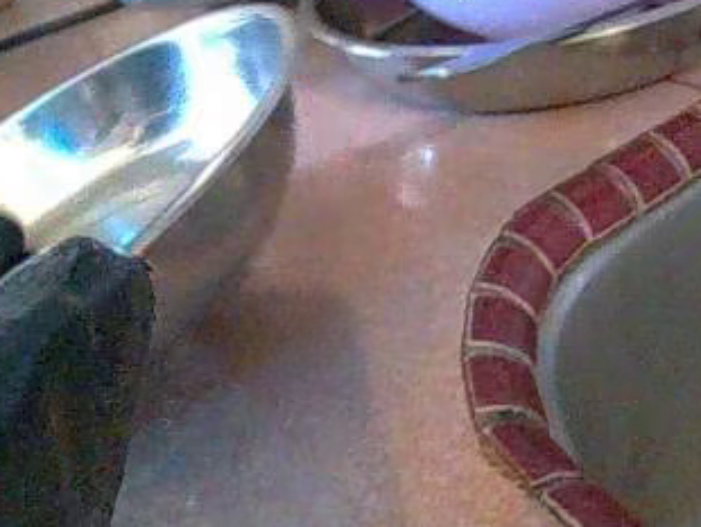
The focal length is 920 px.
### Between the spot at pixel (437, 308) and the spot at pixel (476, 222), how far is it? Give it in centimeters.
3.6

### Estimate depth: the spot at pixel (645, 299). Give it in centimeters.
25.4

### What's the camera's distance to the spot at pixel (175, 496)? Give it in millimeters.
191

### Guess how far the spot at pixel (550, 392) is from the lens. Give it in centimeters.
20.2

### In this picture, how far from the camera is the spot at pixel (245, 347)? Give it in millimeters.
227

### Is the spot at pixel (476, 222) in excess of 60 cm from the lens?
No

